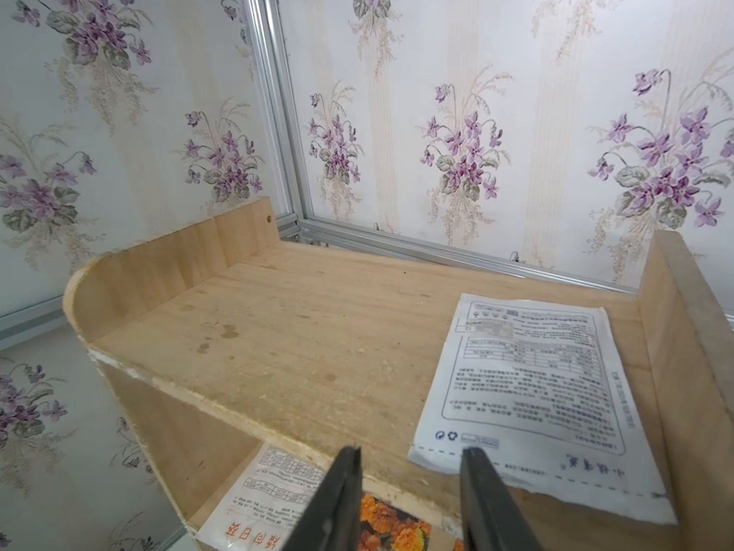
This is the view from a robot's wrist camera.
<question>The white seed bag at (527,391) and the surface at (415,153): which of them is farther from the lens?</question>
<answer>The surface at (415,153)</answer>
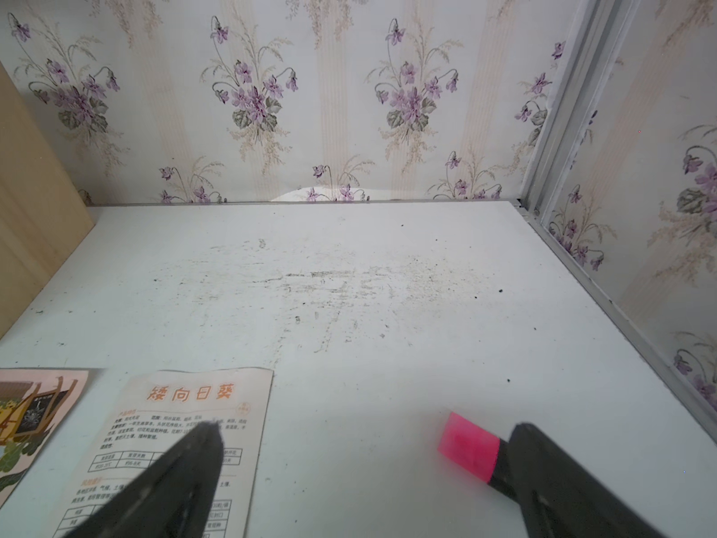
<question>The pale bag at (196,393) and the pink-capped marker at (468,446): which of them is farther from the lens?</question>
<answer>The pale bag</answer>
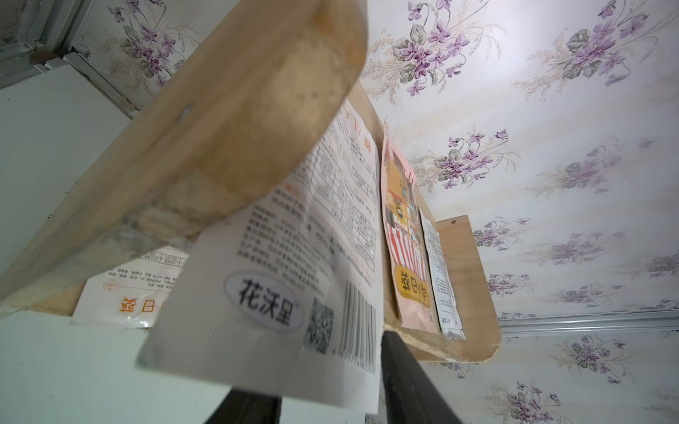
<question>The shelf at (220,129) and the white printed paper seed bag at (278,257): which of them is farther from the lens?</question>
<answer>The white printed paper seed bag</answer>
